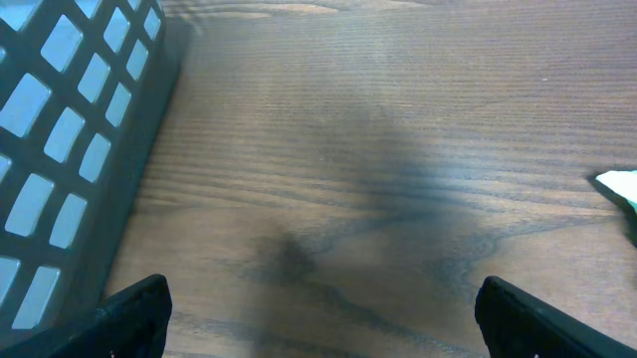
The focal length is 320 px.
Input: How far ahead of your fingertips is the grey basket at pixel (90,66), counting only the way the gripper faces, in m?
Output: It's 0.101 metres.
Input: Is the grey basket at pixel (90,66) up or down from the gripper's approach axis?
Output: It's up.
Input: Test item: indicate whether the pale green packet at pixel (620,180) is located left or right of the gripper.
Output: Easy: right.
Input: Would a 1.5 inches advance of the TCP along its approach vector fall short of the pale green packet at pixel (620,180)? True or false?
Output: True
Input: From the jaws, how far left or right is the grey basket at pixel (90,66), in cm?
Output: Maybe 11.7 centimetres to the left.
